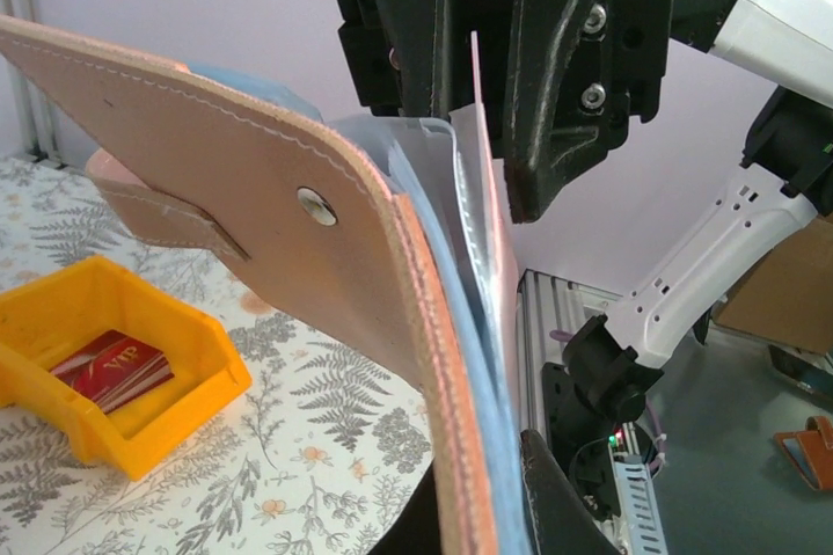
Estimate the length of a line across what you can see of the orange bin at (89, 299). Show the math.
Actual size ≈ 18.4 cm
Edge pixels: (2, 294), (200, 424)
Size in pixels = √((200 − 2)² + (424 − 294)²) = 237 px
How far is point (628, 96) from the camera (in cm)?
15.8
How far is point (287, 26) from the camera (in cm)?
62.4
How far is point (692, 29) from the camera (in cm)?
24.3
